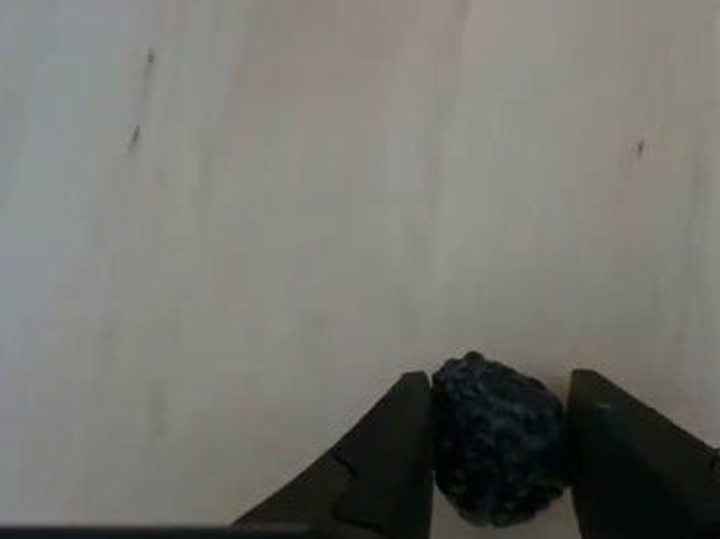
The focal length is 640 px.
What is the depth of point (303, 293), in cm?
12.5
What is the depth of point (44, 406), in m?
0.127
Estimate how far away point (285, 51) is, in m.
0.134
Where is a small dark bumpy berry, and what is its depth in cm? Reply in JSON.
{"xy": [495, 440], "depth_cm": 9.3}
